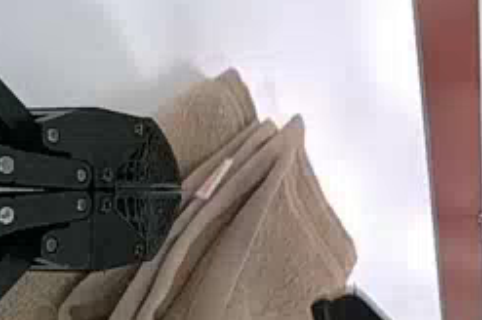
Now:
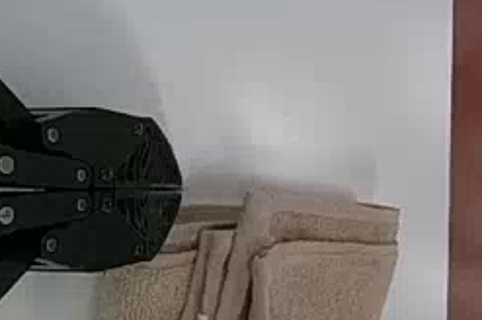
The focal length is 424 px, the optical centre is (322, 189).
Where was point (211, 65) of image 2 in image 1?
out of view
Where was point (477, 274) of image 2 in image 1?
[466, 235]
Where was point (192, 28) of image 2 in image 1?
out of view
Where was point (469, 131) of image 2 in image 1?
[443, 92]
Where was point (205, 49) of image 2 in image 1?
out of view
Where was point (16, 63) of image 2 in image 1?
out of view
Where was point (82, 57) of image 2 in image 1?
out of view
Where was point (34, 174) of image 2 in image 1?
on the gripper
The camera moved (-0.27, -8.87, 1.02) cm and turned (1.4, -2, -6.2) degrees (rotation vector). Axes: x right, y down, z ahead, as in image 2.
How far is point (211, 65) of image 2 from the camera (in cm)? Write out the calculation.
In image 1: out of view, so can't triangulate
Depth by eye ≈ 22.0 cm
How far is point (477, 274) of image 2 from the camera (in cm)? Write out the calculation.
In image 1: (466, 235)
Lens distortion: small
Without the rotation = (466, 235) rotated by (-1.4, 2, 6.2) degrees = (477, 262)
Disparity in y = 262 - 274 = -12 px
Pixels from centre = 262 - 189 = 73 px
Depth = (focal length × move down - pixels from centre × move ahead) / disparity = (424 × (-8.87) - 73 × 1.02) / (-12) = (-3760.88 - 74.46) / (-12) = -3835.34 / (-12) = 319.6 cm
